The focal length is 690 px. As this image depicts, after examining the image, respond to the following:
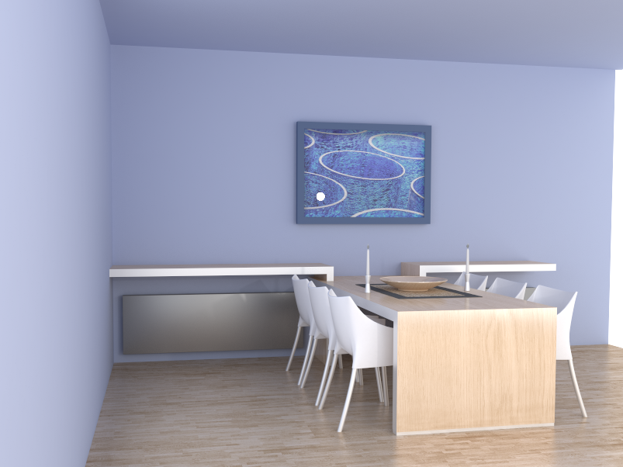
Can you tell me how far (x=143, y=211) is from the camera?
5867mm

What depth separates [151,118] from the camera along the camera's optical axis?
19.2 feet

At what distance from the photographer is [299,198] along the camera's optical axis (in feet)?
20.0

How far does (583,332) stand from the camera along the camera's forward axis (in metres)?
6.84

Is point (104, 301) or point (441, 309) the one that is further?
point (104, 301)

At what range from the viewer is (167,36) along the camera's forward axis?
18.1 feet

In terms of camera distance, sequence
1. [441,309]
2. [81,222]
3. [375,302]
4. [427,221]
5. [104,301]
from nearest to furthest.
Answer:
1. [81,222]
2. [441,309]
3. [375,302]
4. [104,301]
5. [427,221]

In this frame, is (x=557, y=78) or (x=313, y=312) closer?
(x=313, y=312)

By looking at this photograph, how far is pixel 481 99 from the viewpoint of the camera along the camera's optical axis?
653cm

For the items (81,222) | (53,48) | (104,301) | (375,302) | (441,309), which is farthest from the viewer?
(104,301)

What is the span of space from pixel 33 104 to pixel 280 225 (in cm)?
414

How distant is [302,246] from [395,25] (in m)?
2.06

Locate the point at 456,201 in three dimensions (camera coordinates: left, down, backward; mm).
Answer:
(-1359, -301, -6505)

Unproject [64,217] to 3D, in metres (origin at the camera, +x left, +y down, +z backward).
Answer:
(0.98, -0.06, -2.72)

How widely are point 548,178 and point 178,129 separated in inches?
139

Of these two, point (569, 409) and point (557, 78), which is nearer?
point (569, 409)

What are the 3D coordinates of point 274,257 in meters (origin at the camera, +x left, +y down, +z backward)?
(0.33, 0.22, -6.13)

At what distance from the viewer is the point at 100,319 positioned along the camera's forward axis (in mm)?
4448

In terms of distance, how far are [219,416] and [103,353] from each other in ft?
3.27

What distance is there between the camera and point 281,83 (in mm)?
6106

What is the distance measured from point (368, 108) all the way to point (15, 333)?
493 cm

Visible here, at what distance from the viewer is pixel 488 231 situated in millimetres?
6587

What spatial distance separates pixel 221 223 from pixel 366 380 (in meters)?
1.87
